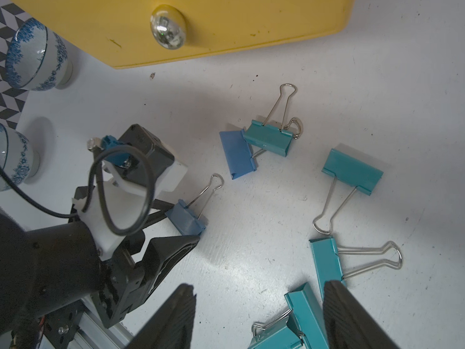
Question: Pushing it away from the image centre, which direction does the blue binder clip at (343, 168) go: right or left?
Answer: right

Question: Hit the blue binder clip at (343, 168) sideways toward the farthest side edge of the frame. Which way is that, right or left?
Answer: left

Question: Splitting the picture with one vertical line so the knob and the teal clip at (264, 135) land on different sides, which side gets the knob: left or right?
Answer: left

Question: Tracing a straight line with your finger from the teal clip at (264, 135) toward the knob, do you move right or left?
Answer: left

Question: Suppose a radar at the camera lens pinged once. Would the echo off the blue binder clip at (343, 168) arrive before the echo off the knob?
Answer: no

